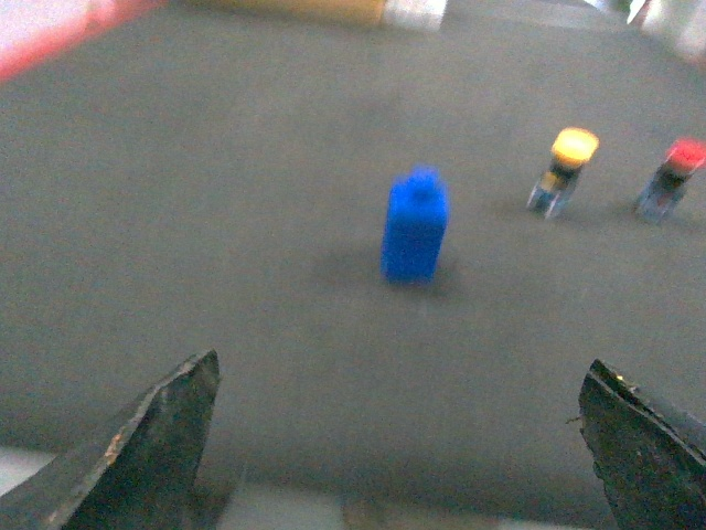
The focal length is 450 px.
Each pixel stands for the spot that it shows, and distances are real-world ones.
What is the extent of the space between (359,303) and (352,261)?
52 millimetres

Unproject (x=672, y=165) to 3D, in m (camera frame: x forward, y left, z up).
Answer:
(0.465, -0.322, 0.116)

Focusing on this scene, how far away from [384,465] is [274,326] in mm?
132

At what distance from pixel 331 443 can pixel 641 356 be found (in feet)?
0.842

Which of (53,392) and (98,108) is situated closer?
(53,392)

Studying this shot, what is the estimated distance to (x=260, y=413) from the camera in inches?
11.57

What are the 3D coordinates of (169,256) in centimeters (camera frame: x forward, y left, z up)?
(39.0, 17.0, 1.7)

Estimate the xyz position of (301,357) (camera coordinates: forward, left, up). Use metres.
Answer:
(0.328, 0.046, -0.060)

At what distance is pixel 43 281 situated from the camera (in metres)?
0.357

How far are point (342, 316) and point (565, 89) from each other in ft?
2.303

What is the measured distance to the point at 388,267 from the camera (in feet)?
1.259

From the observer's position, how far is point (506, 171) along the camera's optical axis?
551 mm

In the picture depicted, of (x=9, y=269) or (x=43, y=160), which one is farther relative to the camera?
(x=43, y=160)

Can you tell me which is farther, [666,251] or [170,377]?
[666,251]

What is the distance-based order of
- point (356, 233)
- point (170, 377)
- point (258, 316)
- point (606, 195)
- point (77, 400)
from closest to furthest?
1. point (170, 377)
2. point (77, 400)
3. point (258, 316)
4. point (356, 233)
5. point (606, 195)

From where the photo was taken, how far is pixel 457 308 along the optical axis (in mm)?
375

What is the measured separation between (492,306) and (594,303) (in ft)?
0.312

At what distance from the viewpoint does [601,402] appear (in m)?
0.090

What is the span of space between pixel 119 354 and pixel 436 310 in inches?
9.50

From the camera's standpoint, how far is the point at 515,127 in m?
0.660

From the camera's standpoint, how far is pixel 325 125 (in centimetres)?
60.4

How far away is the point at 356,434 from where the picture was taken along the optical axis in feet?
0.955

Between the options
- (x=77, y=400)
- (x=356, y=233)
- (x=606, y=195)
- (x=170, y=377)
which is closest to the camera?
(x=170, y=377)
